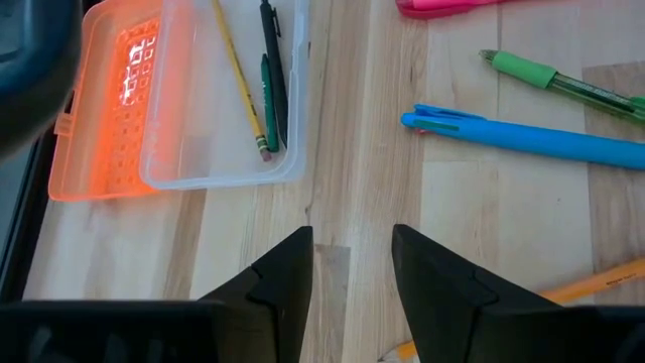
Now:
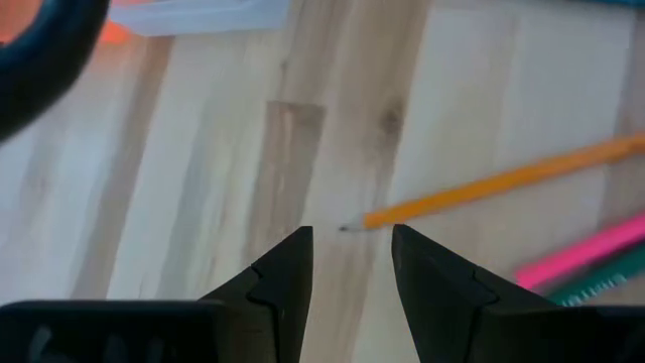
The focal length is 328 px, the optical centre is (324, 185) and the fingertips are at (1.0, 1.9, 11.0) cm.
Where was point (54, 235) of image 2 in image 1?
out of view
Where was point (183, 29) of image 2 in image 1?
[216, 185]
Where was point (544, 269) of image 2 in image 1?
out of view
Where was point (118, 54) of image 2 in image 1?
[157, 198]
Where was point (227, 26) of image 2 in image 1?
[254, 181]
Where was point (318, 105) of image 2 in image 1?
[342, 246]
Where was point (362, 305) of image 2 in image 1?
out of view
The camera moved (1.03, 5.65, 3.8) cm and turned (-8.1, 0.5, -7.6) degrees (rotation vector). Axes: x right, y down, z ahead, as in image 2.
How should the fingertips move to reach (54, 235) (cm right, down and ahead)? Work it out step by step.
Same point in image 1: out of view, so can't triangulate
Estimated depth ~ 25.5 cm
Right of the camera ~ -21.3 cm
Down from the camera ~ 3.9 cm
Offset = (right, down, depth) - fingertips = (-21.3, 3.9, 25.5) - (1.0, 1.9, 11.0) = (-22.3, 2.0, 14.5) cm
Between the fingers? no
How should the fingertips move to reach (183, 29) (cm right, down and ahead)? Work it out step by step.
Same point in image 1: (216, 185)
Lens distortion: small
Corrected for the turn = (216, 185) rotated by (8.1, -0.5, 7.6) degrees = (215, 124)
Disparity in y = 124 - 29 = 95 px
Pixels from centre = 124 - 185 = -61 px
Depth = (focal length * move down - pixels from centre * move ahead) / disparity = (328 * 5.65 - (-61) * 3.8) / 95 = (1853.2 - (-231.8)) / 95 = 2085 / 95 = 21.9 cm
Right of the camera = (x - centre x) * depth / focal length = (183 - 324) * 21.9 / 328 = -9.4 cm
Down from the camera = (y - centre y) * depth / focal length = (29 - 185) * 21.9 / 328 = -10.4 cm
Offset = (right, down, depth) - fingertips = (-9.4, -10.4, 21.9) - (1.0, 1.9, 11.0) = (-10.4, -12.3, 10.9) cm
Between the fingers? no
